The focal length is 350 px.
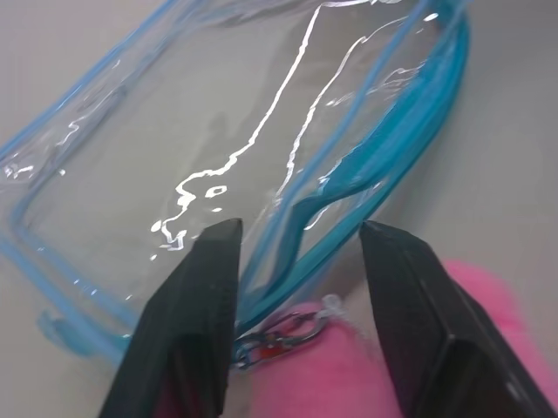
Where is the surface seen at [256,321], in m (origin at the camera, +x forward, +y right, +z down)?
(0.090, -0.006, 0.029)

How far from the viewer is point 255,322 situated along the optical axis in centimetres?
9.0

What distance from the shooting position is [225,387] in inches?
2.74

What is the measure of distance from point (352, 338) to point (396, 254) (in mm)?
28

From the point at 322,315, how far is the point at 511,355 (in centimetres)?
4.5

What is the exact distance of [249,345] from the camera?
8.9 centimetres

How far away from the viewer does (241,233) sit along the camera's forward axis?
3.37 inches

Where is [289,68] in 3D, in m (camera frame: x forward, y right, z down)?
(0.166, 0.005, -0.069)

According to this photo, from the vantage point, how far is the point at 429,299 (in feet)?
0.206

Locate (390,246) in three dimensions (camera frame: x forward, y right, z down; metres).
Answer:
(0.078, 0.025, 0.008)

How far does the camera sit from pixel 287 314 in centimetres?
9.3

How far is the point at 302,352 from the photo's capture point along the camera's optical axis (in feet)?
0.284

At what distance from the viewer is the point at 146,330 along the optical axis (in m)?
0.062

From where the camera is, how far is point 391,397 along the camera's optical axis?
2.94 inches
